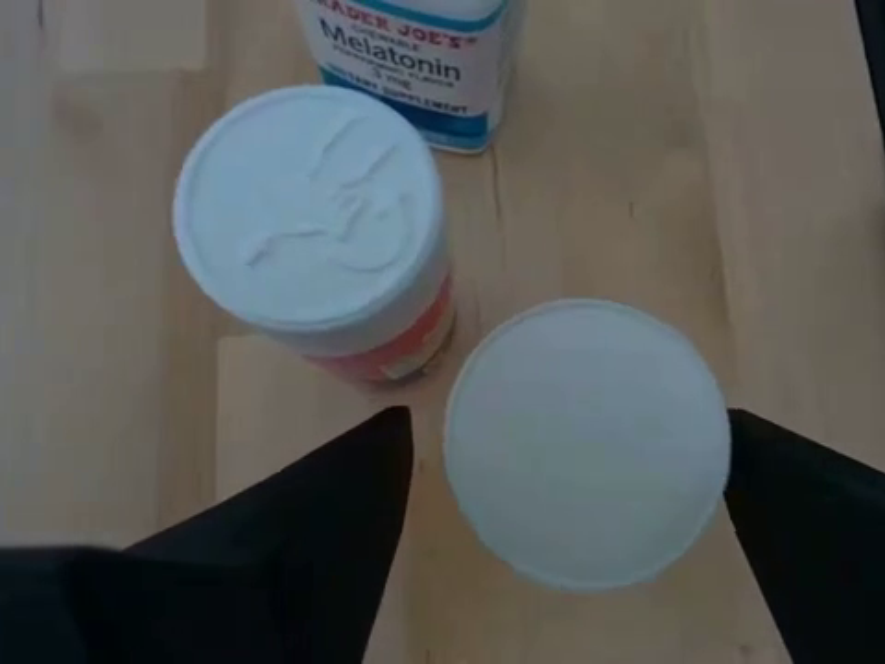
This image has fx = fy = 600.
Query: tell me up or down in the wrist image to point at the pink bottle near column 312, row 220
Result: Up.
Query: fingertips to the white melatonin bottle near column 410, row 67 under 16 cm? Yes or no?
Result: Yes.
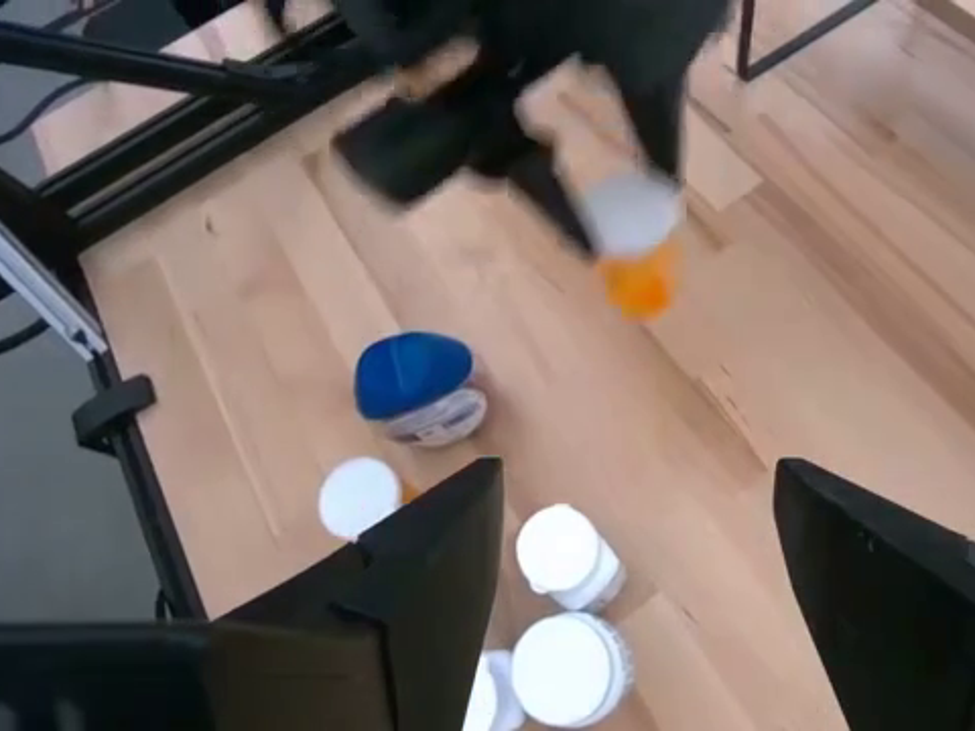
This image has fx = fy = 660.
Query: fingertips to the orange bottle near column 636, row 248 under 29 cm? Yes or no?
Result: Yes.
